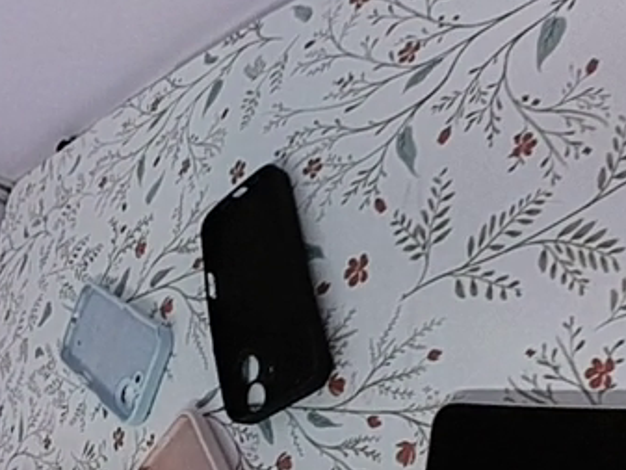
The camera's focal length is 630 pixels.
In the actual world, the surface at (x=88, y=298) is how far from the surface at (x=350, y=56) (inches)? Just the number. 12.0
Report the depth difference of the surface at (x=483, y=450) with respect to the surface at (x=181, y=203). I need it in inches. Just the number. -9.2
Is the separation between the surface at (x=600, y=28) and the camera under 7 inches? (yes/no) No
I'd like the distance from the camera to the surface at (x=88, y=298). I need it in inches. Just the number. 20.7
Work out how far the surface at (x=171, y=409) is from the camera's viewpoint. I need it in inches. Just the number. 15.8
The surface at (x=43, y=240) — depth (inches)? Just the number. 25.6
